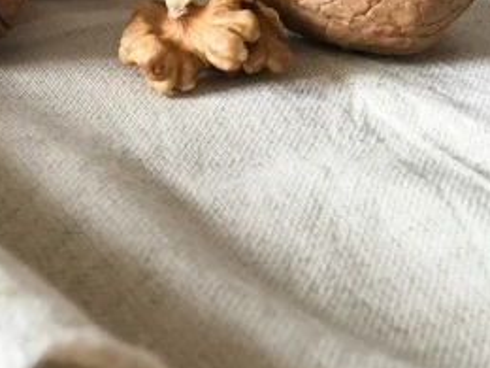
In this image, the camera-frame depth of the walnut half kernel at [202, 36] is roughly 33.8 cm.
